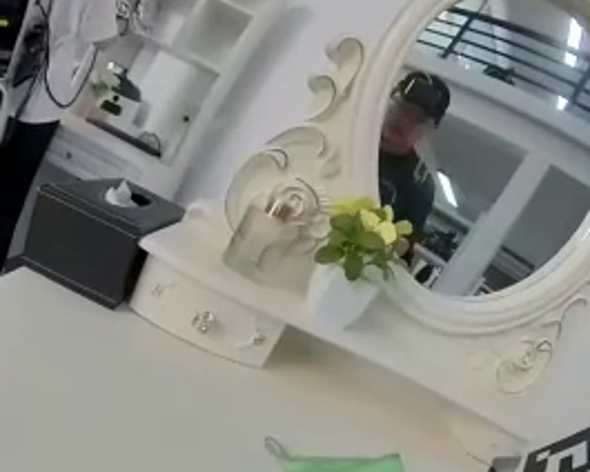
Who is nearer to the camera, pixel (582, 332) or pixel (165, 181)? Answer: Between pixel (582, 332) and pixel (165, 181), the one closer to the camera is pixel (582, 332).
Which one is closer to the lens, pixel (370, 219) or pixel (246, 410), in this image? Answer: Measured from the camera, the closer of pixel (370, 219) and pixel (246, 410) is pixel (246, 410).
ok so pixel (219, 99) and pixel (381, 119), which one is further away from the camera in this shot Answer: When pixel (219, 99) and pixel (381, 119) are compared by camera distance, the farther is pixel (219, 99).
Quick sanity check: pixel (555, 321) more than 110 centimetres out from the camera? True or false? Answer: false
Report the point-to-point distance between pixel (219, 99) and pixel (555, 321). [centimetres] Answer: The real-world distance between pixel (219, 99) and pixel (555, 321) is approximately 175.2 centimetres.
